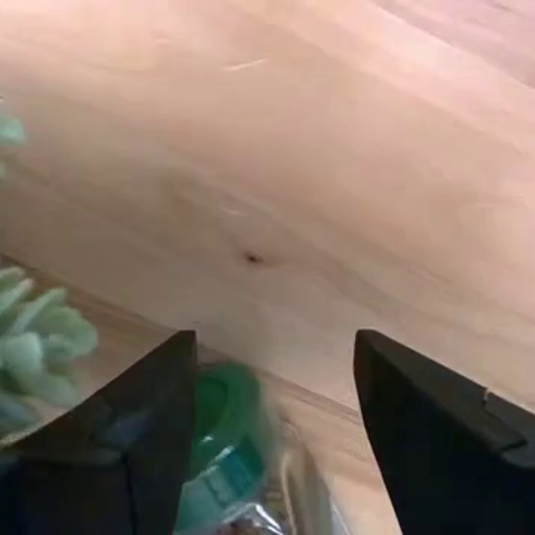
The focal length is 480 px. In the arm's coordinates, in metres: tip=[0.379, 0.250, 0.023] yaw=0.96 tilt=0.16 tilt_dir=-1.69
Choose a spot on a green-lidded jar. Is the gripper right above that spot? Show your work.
Green-lidded jar: at (223, 434)
Where the gripper would land: (287, 297)
Error right in the picture ≈ -0.013 m
Error up in the picture ≈ -0.019 m
Picture right, in the arm's axes = (cos(yaw), sin(yaw)) = (cos(0.96), sin(0.96)) = (0.574, 0.819)
Picture up, in the arm's axes = (-sin(yaw), cos(yaw)) = (-0.819, 0.574)
Move = error right · picture right + error up · picture up = -0.013 · (0.574, 0.819) + (-0.019) · (-0.819, 0.574) = (0.008, -0.022) m
Goal = tip + move = (0.379, 0.250) + (0.008, -0.022) = (0.387, 0.228) m
Distance to move = √(0.008² + (-0.022)²) = 0.023 m
Lined up (within 0.02 m)? 0.023 ≥ 0.02, so no
